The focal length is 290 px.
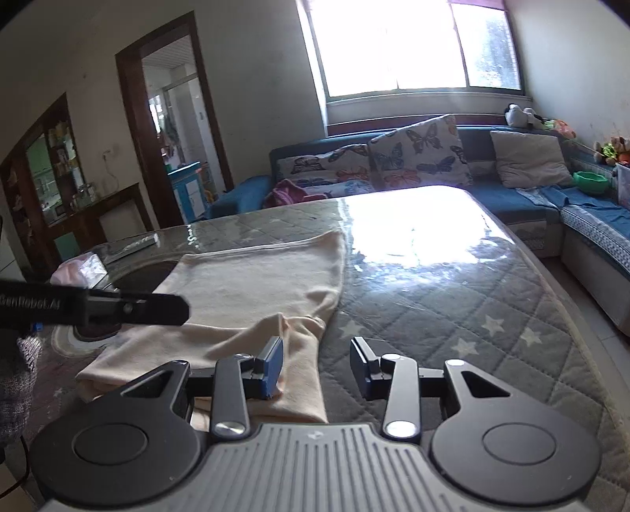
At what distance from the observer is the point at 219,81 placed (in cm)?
171.4

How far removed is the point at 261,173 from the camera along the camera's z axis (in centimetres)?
204.8

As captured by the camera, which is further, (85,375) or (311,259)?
(311,259)

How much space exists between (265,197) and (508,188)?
4.859ft

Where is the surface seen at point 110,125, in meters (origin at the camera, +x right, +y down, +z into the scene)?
(-1.831, -1.327, 1.880)

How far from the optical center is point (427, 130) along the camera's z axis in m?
1.570

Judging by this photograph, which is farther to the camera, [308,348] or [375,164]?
[375,164]

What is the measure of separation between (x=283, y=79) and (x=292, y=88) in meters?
0.097

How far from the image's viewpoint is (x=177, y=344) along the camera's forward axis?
0.254 metres

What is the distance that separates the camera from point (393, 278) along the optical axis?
0.318 metres

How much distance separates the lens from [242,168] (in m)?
2.047

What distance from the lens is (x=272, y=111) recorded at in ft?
5.987

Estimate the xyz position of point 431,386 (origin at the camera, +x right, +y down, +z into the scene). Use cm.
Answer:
(3.9, 3.8, 8.8)

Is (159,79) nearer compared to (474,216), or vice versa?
(474,216)

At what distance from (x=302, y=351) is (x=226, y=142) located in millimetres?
2138

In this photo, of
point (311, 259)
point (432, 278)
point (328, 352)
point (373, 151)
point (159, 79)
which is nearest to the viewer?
point (328, 352)

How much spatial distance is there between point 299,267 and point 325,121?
1927 millimetres

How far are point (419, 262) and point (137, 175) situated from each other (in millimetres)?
2603

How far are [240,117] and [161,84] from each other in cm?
245.1

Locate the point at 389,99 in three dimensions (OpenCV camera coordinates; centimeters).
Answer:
(64.4, -153.3, 217.2)

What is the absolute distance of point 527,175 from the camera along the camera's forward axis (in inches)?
56.24

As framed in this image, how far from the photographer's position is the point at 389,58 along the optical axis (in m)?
2.059

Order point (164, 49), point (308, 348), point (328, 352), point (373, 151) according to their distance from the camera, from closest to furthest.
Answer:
point (308, 348) < point (328, 352) < point (373, 151) < point (164, 49)
